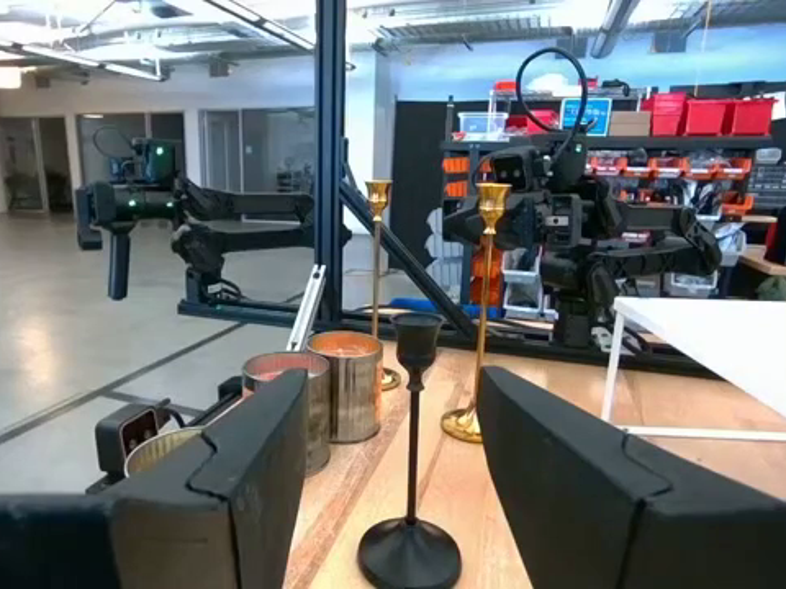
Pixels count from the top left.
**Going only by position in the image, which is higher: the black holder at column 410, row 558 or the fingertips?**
the fingertips

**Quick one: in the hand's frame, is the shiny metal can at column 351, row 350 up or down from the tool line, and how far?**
down by 0.172 m

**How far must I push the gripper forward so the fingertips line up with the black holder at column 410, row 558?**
0.165 m

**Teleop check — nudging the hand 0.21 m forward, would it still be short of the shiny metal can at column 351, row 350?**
yes

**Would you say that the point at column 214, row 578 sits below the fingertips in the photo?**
yes

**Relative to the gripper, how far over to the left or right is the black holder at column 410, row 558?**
right by 0.034 m

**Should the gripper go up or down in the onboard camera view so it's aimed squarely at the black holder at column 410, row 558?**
down

